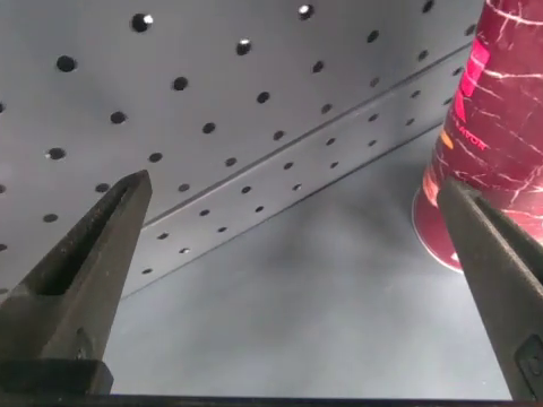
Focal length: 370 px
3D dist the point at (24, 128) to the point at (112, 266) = 5.8 centimetres
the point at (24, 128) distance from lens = 11.5 centimetres
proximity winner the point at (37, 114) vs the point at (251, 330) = the point at (37, 114)
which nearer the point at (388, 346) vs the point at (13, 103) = the point at (13, 103)
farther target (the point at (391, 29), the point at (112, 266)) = the point at (391, 29)
